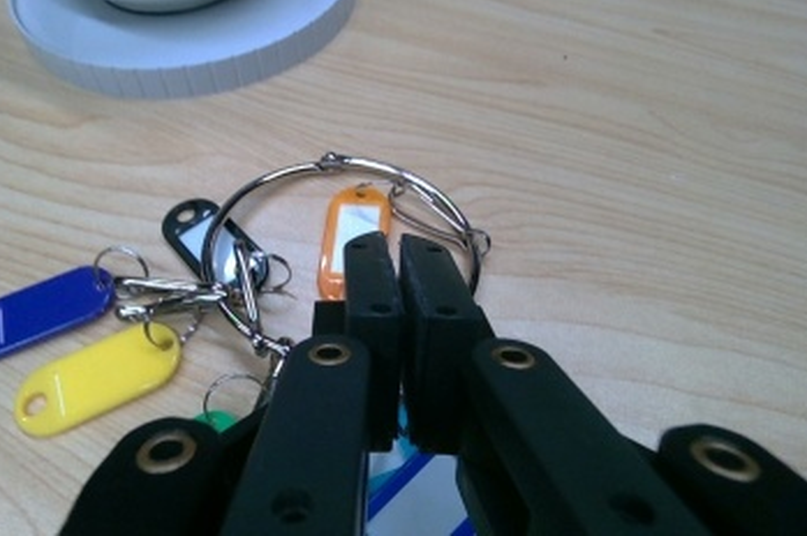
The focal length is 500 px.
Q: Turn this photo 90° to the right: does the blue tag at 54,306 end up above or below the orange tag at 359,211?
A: above
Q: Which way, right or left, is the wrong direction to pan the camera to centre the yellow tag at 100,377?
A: right
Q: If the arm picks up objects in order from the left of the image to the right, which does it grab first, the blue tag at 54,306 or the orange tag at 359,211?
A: the blue tag
